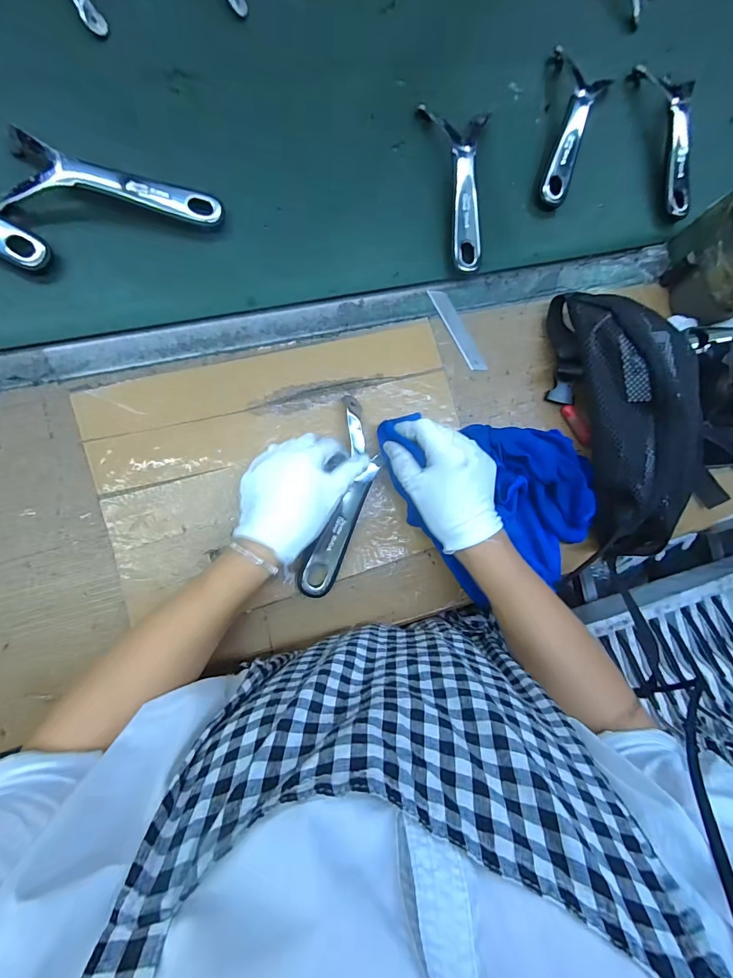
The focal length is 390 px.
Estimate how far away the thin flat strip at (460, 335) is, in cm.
43.7
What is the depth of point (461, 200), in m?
0.422
